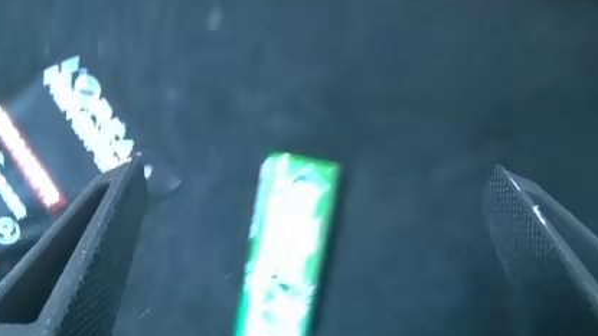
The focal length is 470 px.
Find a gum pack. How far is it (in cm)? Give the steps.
Position in the image: (288, 251)
Endpoints: (249, 248), (324, 261)
Size in the image = sqrt((324 - 249)^2 + (261 - 248)^2) = 76 px
True size ≈ 3.2 cm
Depth = focal length * true size / size in the image = 470 * 3.2 / 76 = 19.8 cm
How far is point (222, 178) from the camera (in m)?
0.210
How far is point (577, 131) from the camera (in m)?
0.199
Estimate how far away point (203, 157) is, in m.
0.209
